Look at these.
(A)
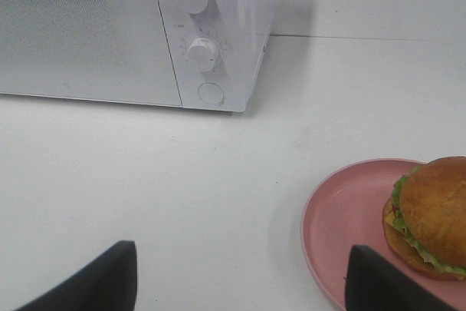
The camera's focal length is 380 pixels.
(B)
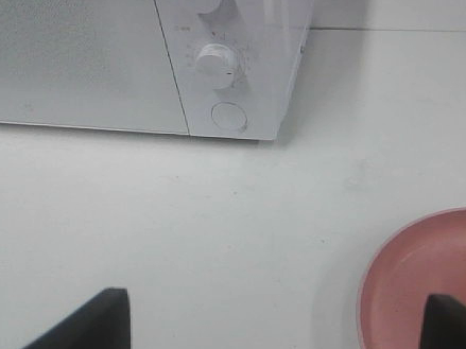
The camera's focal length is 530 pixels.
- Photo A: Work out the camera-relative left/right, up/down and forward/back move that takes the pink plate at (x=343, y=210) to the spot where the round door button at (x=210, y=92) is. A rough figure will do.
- left by 15 cm; up by 15 cm; forward by 10 cm
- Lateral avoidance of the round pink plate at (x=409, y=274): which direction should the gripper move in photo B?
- left
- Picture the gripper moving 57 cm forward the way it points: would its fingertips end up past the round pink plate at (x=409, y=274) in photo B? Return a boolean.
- true
